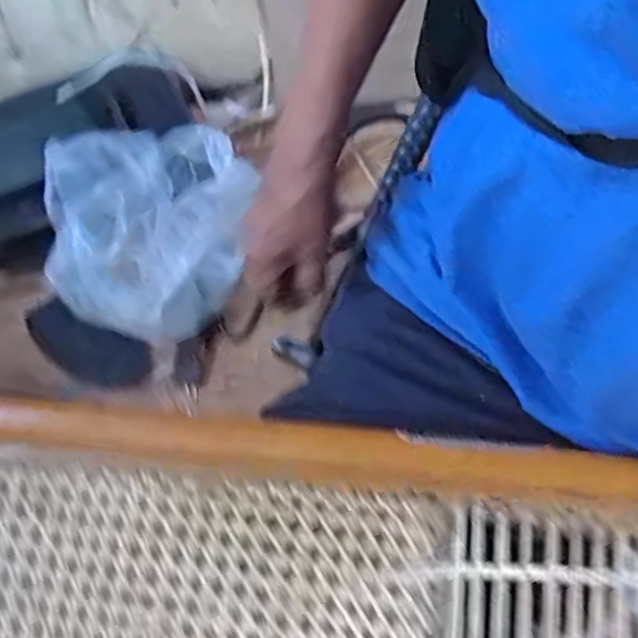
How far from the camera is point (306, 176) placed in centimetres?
40.0

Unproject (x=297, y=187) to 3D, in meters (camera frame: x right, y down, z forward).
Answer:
(-0.014, -0.086, 0.401)

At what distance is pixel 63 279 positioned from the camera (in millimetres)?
475

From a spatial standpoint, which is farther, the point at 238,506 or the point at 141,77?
the point at 141,77

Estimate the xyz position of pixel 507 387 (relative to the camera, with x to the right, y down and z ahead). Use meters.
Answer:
(0.115, 0.042, 0.374)

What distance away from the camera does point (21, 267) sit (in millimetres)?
535

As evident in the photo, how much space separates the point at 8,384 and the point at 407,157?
39.3 cm

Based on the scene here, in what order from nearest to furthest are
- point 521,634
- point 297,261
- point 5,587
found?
point 521,634 → point 5,587 → point 297,261

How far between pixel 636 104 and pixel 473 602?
26.6cm

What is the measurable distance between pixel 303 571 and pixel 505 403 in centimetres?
15.5

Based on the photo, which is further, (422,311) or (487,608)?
(422,311)

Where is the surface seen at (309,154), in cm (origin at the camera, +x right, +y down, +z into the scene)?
(-0.6, -10.7, 39.7)

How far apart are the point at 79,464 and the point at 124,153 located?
0.284 meters

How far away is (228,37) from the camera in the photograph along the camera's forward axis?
64.1 centimetres

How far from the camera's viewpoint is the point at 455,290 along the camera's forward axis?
0.361 m

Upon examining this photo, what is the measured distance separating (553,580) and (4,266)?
0.485m

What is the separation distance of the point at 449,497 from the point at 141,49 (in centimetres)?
53.2

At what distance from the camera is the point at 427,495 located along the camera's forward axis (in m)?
0.354

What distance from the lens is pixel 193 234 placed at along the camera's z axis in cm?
48.3

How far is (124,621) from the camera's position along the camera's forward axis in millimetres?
357

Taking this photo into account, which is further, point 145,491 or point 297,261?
point 297,261

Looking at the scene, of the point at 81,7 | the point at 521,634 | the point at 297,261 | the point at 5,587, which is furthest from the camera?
the point at 81,7

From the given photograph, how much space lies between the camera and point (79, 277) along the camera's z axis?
480 mm
